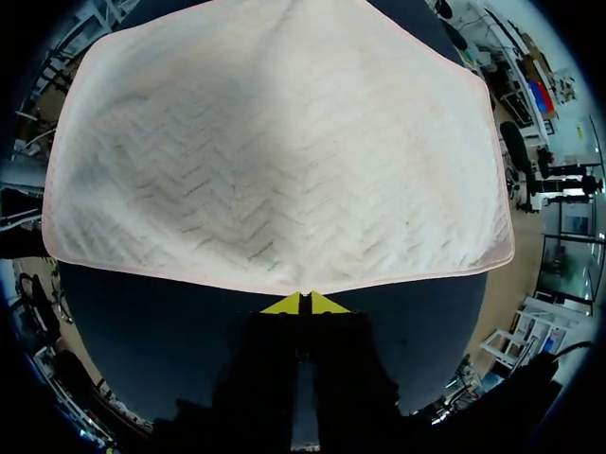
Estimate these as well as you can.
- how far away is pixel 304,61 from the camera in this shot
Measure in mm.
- Roughly 154mm from the viewpoint.
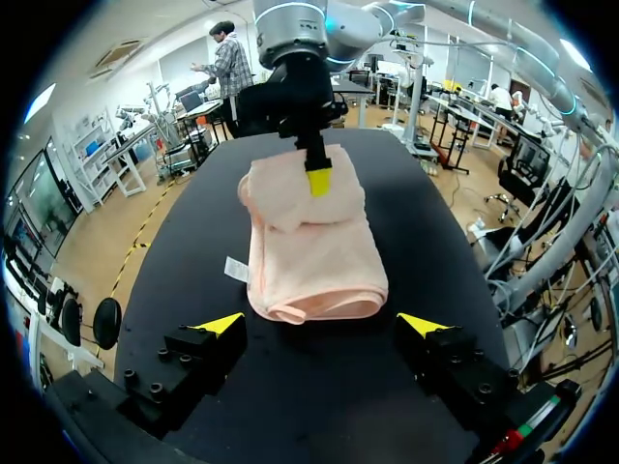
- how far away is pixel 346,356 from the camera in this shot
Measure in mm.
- Roughly 223mm from the viewpoint.
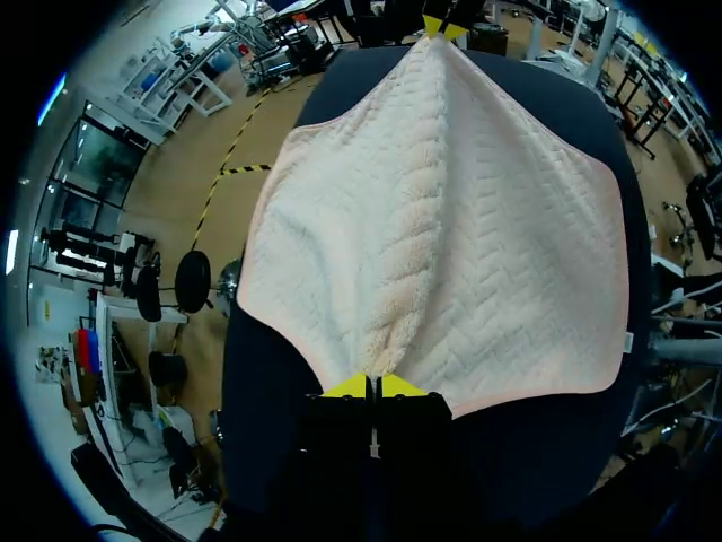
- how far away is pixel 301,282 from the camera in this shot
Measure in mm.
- Roughly 256mm from the viewpoint.
